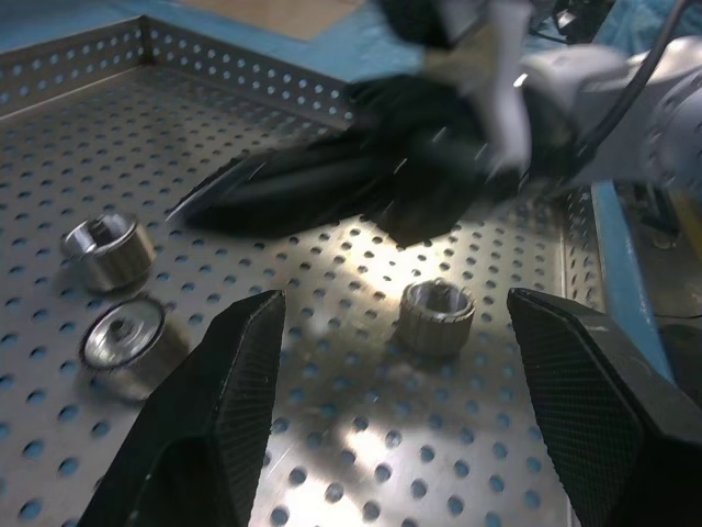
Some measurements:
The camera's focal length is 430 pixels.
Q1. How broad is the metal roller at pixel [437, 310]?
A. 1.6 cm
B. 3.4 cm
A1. B.

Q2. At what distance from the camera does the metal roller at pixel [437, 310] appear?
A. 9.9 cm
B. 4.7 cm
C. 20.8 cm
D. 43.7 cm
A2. C.

